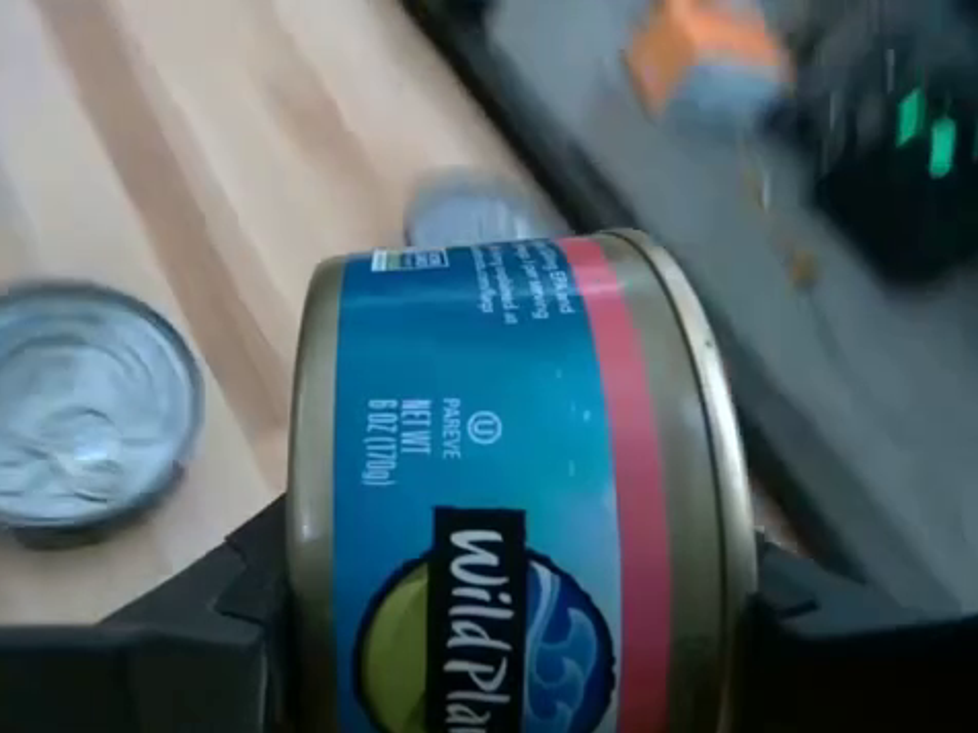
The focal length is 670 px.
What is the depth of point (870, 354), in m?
2.06
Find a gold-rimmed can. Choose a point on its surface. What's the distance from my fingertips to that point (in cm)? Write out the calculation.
Where the fingertips would meet: pixel (477, 487), depth ≈ 10.9 cm
Gold-rimmed can: pixel (516, 504), depth ≈ 6.7 cm
Ahead = object depth - fingertip depth = 6.7 - 10.9 = -4.2 cm
Right of the fingertips ≈ 0.0 cm
Down from the fingertips ≈ -0.5 cm
Distance = √(ahead² + right² + down²) = √((-4.2)² + 0.0² + (-0.5)²) = 4.2 cm
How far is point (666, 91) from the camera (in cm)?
234.8
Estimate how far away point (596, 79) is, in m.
2.37
